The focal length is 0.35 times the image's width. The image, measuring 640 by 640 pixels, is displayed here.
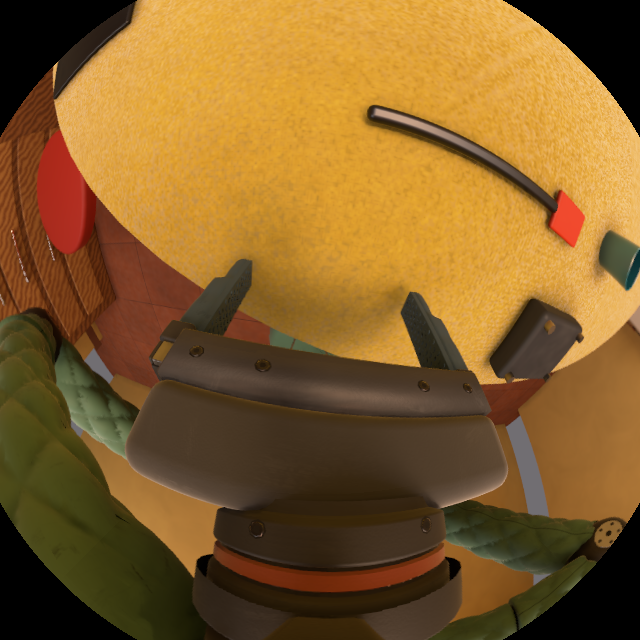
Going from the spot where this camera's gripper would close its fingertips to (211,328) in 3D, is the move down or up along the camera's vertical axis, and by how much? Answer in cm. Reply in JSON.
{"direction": "down", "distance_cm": 2.7}

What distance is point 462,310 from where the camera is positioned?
0.586ft

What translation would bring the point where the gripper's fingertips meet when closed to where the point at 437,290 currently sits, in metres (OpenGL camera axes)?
(0.091, 0.002, -0.018)

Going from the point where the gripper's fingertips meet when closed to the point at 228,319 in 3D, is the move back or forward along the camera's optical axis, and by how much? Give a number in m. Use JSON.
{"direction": "back", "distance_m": 0.039}

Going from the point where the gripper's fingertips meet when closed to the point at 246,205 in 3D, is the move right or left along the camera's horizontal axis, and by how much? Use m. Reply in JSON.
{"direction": "left", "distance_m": 0.060}

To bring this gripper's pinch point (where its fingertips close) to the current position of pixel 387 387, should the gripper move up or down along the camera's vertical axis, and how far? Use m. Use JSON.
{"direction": "down", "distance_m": 0.043}

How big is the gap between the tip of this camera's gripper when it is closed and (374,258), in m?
0.04

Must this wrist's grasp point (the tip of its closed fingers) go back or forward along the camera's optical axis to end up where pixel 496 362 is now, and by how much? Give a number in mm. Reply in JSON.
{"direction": "forward", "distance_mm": 47}

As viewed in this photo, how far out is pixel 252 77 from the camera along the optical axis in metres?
0.08

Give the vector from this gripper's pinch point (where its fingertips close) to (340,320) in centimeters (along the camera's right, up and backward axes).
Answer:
(1.0, -2.3, -4.5)

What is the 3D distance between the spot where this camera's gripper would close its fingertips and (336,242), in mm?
33

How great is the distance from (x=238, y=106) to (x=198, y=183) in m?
0.06

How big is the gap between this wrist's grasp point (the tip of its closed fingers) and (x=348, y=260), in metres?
0.03

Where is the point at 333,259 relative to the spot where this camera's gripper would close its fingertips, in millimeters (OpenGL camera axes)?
(2, 22, -9)

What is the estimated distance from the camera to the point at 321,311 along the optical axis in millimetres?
191

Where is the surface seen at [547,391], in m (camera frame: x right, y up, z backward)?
(2.473, -0.777, -1.407)

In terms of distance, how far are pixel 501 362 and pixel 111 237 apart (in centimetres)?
166.1

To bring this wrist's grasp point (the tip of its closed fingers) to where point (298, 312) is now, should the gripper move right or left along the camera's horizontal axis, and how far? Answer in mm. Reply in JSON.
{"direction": "left", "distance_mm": 27}

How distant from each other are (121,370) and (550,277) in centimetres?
303.5

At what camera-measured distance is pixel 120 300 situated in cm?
112.5
